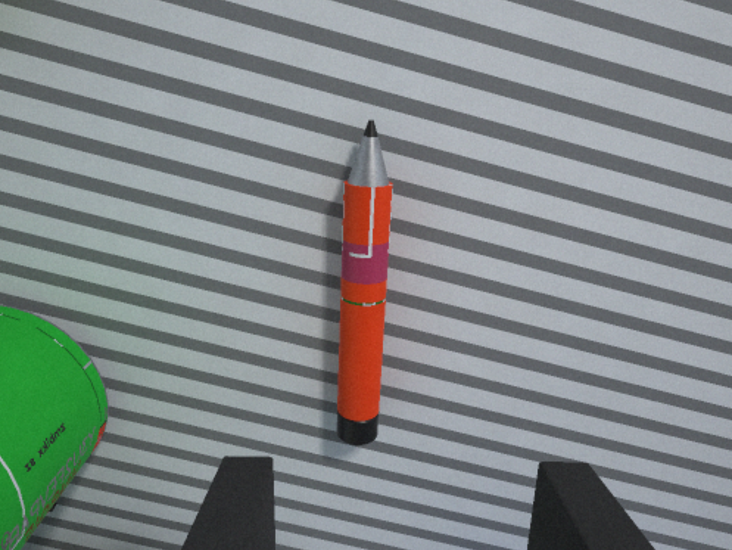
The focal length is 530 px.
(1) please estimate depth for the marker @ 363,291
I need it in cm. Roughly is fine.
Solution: 17 centimeters
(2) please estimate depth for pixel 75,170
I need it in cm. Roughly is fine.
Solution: 17 centimeters
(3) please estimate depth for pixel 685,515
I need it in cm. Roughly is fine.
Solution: 22 centimeters
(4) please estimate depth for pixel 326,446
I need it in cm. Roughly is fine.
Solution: 21 centimeters
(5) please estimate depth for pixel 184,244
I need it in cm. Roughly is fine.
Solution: 18 centimeters
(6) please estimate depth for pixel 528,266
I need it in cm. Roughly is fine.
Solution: 18 centimeters
